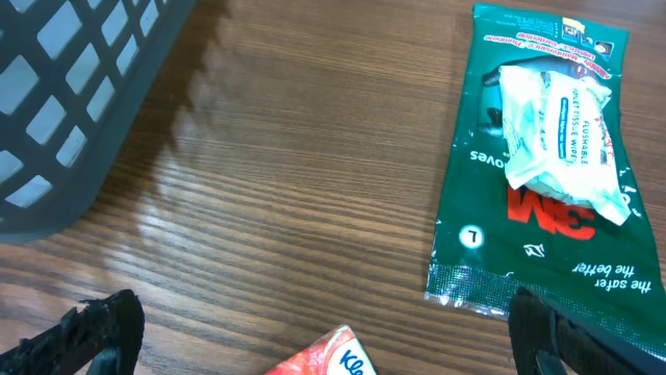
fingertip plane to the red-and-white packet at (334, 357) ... 1.6 in
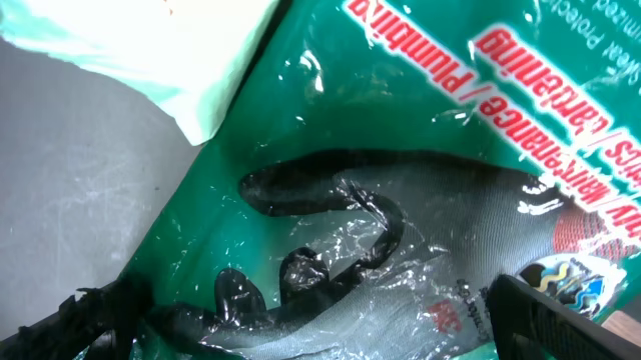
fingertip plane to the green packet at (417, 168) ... 0.3 in
